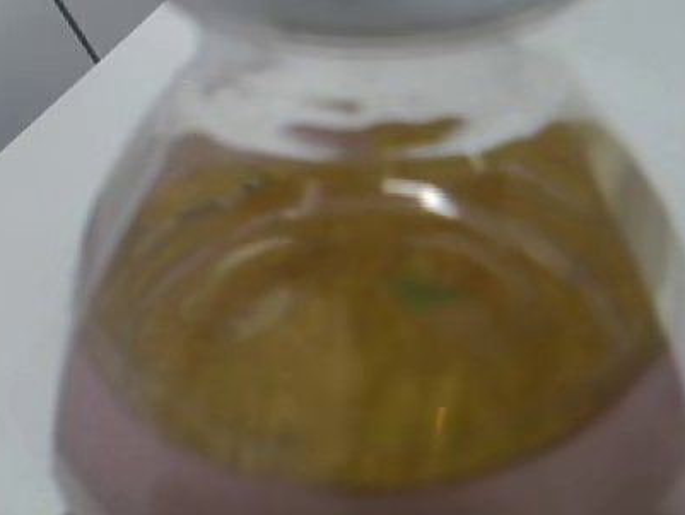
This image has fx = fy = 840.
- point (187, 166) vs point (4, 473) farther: point (187, 166)
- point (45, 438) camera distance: 333 mm
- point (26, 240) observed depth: 425 mm
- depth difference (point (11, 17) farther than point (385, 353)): 243 mm
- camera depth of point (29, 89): 568 mm
